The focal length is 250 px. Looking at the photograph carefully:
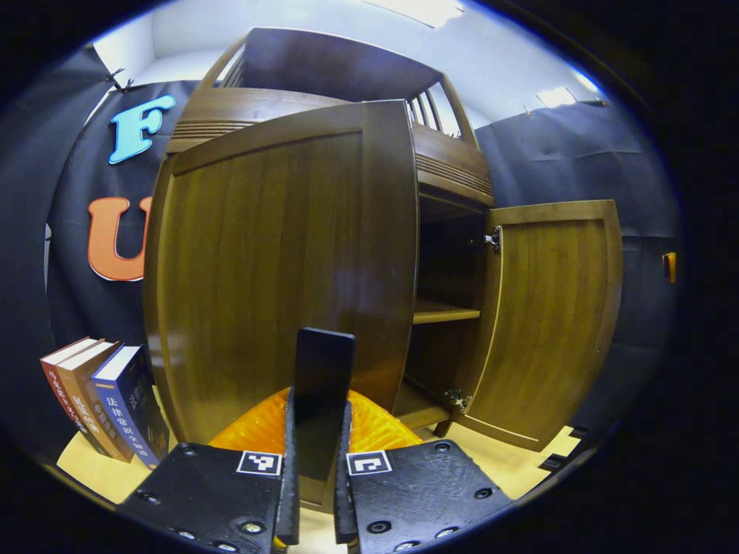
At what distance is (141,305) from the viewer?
0.478m

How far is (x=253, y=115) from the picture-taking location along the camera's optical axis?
0.729 feet

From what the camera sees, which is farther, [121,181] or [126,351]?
[121,181]

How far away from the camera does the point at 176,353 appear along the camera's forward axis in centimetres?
17.6

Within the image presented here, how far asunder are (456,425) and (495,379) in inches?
8.98

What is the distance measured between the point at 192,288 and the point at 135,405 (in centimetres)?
26.9

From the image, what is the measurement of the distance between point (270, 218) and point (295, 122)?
88 millimetres

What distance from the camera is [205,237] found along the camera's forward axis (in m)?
0.166

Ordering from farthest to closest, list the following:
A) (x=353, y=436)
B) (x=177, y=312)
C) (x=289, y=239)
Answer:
1. (x=177, y=312)
2. (x=289, y=239)
3. (x=353, y=436)

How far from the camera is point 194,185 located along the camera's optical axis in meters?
0.166

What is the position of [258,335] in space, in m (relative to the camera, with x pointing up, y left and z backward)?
(-0.048, 0.077, -0.157)

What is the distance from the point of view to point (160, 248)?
17.4cm

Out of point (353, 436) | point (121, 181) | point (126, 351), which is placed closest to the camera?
point (353, 436)

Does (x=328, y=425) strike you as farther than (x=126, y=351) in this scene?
No

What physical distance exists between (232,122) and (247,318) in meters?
0.268

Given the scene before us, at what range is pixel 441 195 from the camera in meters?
0.365

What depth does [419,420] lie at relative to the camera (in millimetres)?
444

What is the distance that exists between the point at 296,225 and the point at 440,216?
407 millimetres

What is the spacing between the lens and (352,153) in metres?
0.141

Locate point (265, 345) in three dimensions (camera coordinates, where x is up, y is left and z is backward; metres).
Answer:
(-0.055, 0.071, -0.155)

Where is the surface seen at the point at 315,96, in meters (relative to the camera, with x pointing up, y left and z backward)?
(0.300, 0.059, -0.261)

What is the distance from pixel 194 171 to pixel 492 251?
45.8 cm
